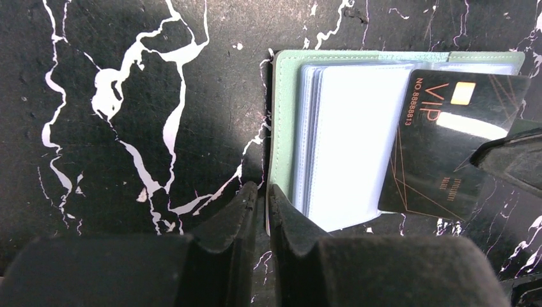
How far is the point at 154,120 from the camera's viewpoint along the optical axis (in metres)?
0.12

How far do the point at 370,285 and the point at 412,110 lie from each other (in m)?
0.14

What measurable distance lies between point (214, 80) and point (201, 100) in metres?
0.01

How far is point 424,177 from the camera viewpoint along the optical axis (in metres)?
0.15

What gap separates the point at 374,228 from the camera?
0.643ft

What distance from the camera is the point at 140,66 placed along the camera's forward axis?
111 millimetres

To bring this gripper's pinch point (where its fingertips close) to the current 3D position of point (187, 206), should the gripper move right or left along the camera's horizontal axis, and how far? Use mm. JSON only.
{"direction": "left", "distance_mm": 38}

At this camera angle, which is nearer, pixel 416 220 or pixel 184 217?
pixel 184 217

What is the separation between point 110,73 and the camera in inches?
4.28

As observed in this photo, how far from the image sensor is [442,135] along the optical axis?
5.72 inches

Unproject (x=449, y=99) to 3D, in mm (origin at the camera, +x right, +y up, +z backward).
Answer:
(93, 29, -139)

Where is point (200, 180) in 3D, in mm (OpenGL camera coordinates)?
(-33, -12, -139)

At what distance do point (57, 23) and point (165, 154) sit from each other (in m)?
0.06

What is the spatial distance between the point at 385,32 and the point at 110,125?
0.451ft

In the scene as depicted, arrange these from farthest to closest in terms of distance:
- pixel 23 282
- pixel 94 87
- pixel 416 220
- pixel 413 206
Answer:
pixel 416 220 > pixel 413 206 > pixel 94 87 > pixel 23 282

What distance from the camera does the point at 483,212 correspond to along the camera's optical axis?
0.23 metres

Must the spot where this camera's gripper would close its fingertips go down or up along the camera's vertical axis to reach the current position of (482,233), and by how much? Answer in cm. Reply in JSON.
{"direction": "down", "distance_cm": 5.2}

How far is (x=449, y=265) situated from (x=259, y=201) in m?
0.13

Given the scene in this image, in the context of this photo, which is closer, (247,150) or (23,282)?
(23,282)

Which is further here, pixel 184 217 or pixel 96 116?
pixel 184 217

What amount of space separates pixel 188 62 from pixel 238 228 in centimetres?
7.3

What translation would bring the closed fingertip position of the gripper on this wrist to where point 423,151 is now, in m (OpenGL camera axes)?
(0.089, 0.020, -0.001)

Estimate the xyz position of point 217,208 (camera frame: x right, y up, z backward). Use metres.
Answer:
(-0.026, -0.028, -0.149)

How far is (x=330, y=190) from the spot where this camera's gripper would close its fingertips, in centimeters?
3.7

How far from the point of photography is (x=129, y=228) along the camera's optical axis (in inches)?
5.40

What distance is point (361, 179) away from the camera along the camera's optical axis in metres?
0.15

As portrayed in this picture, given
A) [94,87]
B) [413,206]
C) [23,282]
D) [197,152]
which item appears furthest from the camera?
[413,206]
